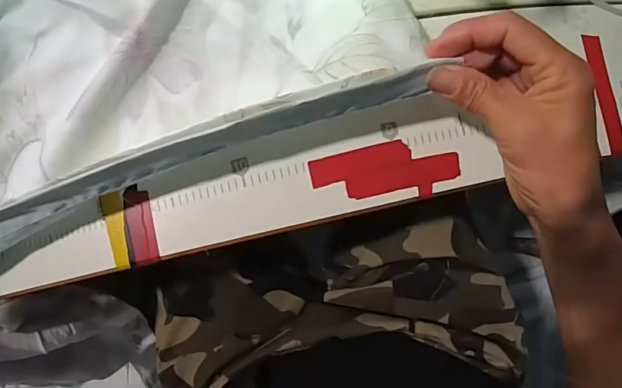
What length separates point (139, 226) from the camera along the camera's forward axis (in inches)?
11.90

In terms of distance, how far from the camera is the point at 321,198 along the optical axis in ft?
0.993

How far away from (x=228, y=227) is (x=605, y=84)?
0.297 metres

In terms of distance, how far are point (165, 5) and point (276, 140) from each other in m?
0.118

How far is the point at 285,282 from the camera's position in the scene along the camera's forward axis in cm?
52.1

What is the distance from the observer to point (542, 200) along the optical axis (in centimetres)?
22.3

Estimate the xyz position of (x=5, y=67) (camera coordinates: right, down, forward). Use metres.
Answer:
(-0.232, -0.101, 0.295)

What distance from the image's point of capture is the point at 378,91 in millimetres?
242

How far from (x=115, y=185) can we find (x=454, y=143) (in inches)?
8.41

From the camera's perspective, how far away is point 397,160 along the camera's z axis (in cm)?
30.3

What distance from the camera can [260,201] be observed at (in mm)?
302

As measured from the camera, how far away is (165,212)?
30.3 centimetres

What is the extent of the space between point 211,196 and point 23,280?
6.36 inches

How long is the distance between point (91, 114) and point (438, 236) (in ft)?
1.021

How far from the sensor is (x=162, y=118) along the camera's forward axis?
30.1 centimetres

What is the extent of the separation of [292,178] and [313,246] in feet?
0.790

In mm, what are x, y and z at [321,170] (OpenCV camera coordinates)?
(7, -15, 303)

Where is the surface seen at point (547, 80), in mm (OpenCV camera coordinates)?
(118, -60, 213)
